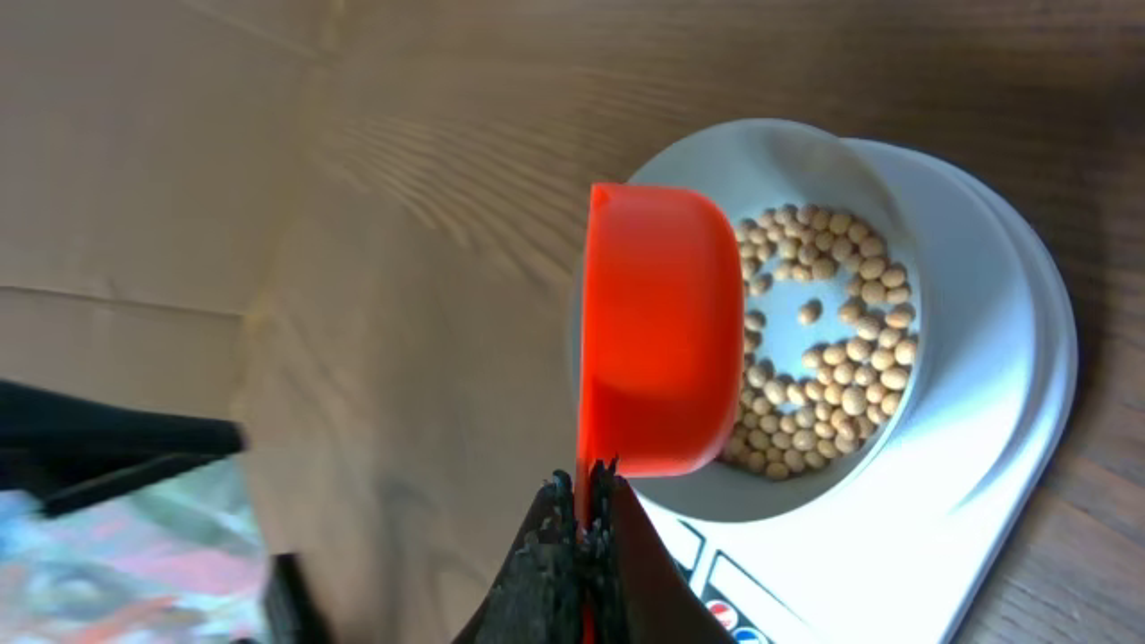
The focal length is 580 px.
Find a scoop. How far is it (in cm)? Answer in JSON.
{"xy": [662, 306], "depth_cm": 10.2}
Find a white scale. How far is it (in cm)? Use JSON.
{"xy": [861, 569], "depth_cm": 18.7}
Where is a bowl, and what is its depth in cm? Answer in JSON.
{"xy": [761, 163], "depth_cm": 18.4}
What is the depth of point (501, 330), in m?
0.39
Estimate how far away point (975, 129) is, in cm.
20.1
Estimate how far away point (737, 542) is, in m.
0.22
